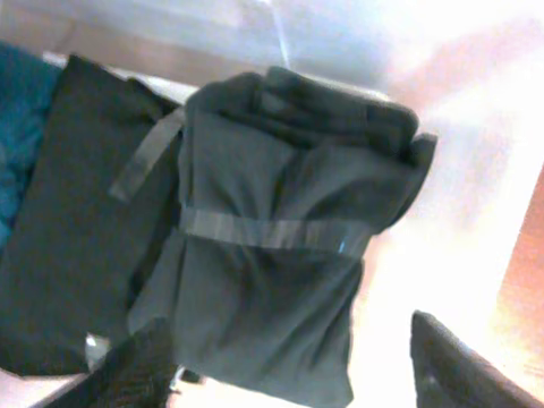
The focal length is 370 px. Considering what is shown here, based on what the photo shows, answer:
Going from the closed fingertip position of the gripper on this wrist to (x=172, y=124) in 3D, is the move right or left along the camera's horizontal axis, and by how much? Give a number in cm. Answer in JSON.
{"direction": "left", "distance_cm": 5.8}

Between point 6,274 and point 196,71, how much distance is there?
0.545 ft

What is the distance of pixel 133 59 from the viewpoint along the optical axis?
0.242 meters

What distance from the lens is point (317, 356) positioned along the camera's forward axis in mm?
170

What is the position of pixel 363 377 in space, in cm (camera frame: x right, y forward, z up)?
(6.6, 26.3, -12.5)

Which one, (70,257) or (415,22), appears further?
(415,22)

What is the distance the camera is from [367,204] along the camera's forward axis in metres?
0.171

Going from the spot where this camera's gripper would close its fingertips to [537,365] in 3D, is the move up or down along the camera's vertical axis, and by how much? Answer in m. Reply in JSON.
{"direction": "down", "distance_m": 0.079}

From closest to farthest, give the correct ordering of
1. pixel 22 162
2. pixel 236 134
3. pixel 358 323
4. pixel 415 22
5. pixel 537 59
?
pixel 537 59, pixel 236 134, pixel 22 162, pixel 415 22, pixel 358 323

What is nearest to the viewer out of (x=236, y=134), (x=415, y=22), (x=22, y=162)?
(x=236, y=134)

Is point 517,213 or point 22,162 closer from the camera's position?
point 517,213

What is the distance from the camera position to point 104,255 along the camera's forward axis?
20.1cm

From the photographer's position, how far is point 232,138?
0.182 m

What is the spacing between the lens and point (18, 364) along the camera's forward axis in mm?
214

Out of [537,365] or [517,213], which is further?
[537,365]

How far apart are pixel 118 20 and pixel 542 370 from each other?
0.375 m

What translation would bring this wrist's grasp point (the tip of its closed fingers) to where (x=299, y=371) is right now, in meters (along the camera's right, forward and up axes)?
(0.012, 0.075, -0.043)

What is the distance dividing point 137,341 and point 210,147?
0.121 meters

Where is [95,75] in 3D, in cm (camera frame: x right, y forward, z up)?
(-9.9, 20.7, 7.3)

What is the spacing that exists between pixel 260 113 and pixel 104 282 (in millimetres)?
125

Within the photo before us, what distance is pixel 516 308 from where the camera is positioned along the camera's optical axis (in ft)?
0.827

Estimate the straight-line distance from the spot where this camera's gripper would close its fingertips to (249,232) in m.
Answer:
0.089

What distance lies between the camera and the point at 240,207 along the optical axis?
0.594ft

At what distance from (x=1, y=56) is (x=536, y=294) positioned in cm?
36.4

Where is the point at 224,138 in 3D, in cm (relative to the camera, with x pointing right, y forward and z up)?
(-2.3, 18.2, 3.2)

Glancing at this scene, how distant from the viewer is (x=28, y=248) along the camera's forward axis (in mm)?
205
